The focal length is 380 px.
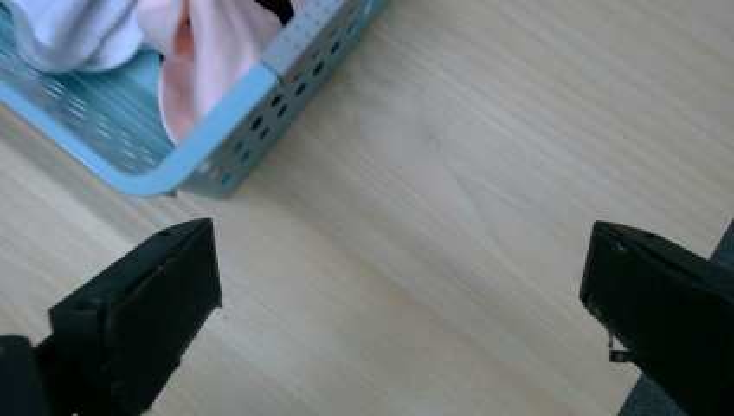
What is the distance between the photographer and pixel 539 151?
21.8cm

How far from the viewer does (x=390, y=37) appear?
8.88 inches

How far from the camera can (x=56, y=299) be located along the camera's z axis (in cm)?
20.4

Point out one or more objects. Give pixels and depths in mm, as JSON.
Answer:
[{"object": "pink cloth", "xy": [213, 44], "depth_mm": 141}]

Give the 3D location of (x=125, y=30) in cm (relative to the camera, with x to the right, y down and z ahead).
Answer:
(-13.3, -9.9, 20.6)

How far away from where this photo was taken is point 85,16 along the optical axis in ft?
0.643

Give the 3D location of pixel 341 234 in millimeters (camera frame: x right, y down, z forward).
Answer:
(-13, 15, 212)

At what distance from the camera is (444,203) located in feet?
0.704

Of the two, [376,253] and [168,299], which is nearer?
[168,299]

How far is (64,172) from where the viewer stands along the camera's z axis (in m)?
0.213

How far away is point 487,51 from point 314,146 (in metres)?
0.119

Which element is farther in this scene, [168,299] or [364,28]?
[364,28]

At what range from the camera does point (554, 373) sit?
205mm

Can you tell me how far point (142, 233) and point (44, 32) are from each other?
109mm

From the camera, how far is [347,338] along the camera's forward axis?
0.676 feet

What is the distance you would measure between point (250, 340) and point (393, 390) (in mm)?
83

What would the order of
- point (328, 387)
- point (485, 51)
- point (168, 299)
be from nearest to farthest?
point (168, 299) → point (328, 387) → point (485, 51)

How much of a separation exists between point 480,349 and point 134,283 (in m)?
0.188
